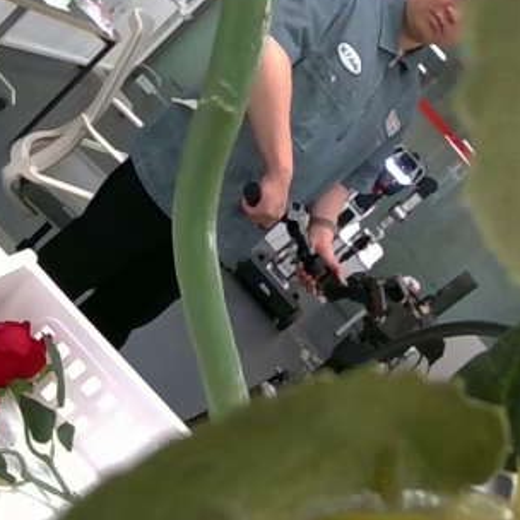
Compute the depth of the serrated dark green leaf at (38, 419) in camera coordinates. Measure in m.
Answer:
0.640
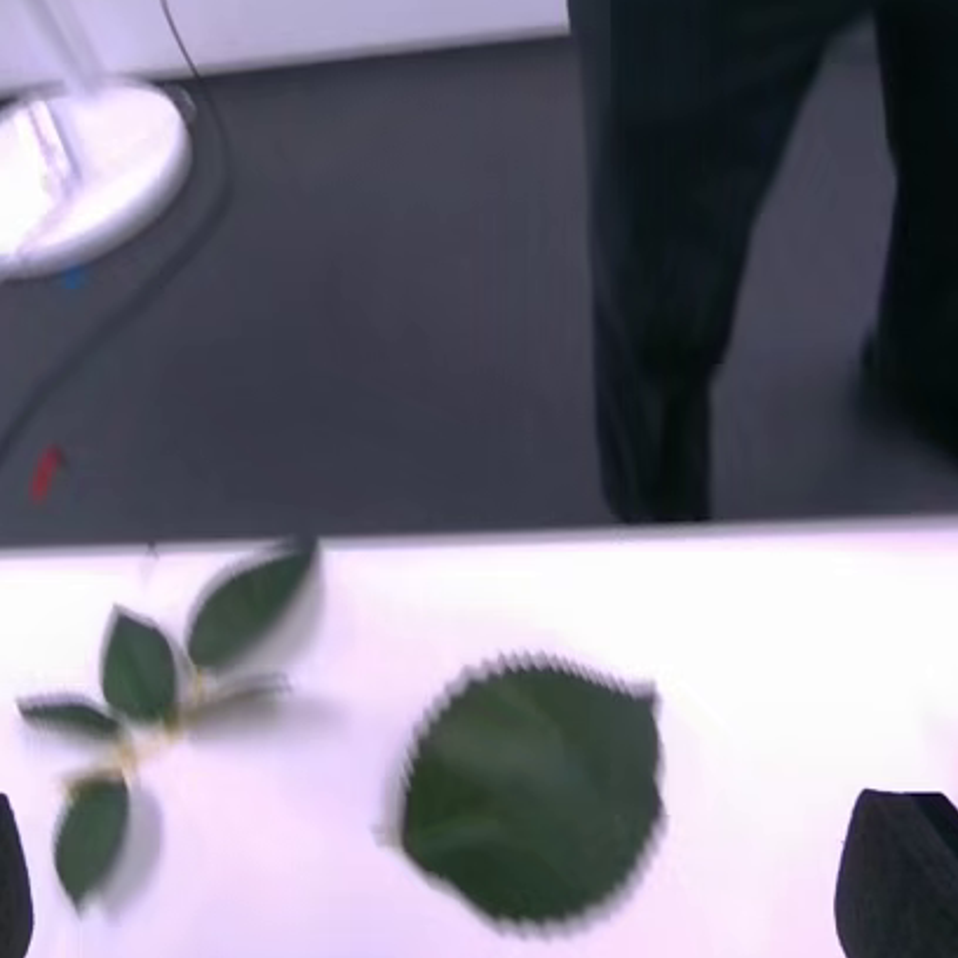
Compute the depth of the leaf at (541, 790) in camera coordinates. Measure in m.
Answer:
0.317
